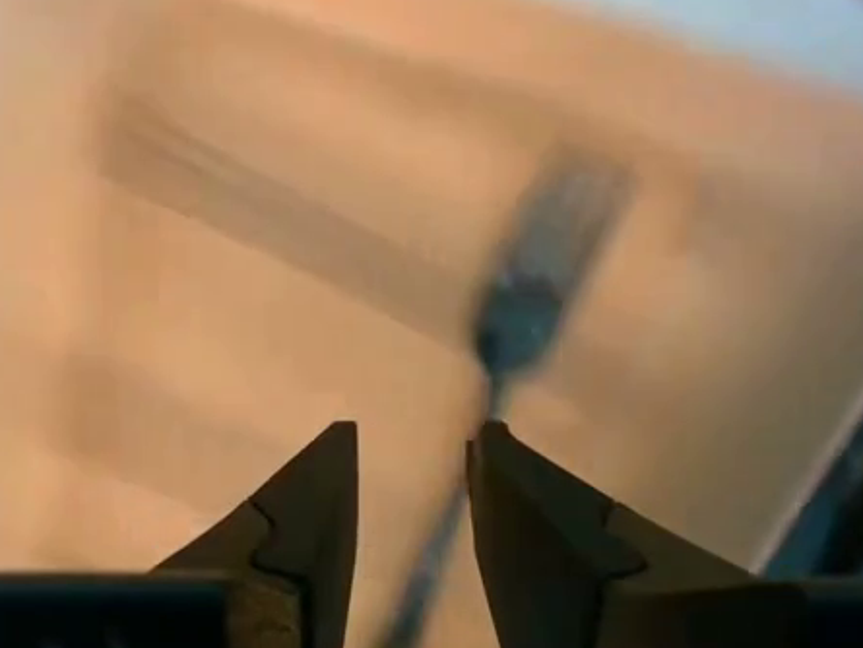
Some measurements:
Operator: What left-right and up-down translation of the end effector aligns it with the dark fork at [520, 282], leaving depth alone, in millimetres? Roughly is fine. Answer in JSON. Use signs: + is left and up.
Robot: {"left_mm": -38, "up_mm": 9}
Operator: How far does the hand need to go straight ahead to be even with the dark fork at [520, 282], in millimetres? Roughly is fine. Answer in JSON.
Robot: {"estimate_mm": 79}
